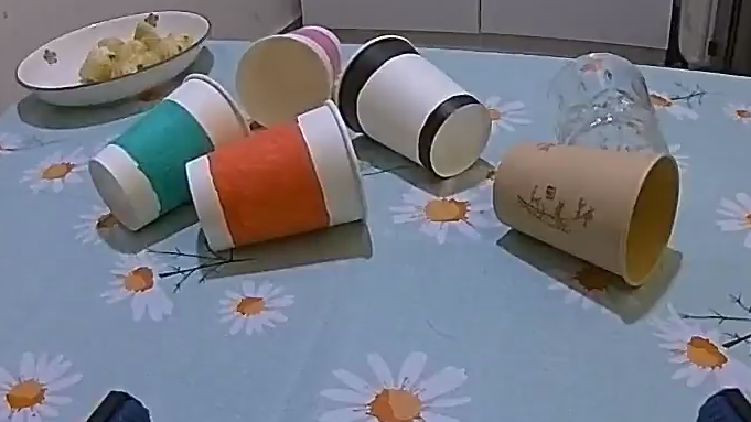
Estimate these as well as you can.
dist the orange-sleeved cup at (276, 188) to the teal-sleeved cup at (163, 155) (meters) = 0.086
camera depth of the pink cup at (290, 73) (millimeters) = 489
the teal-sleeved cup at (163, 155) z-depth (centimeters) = 38.9
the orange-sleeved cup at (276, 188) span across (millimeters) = 61
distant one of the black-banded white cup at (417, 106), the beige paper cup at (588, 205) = black-banded white cup
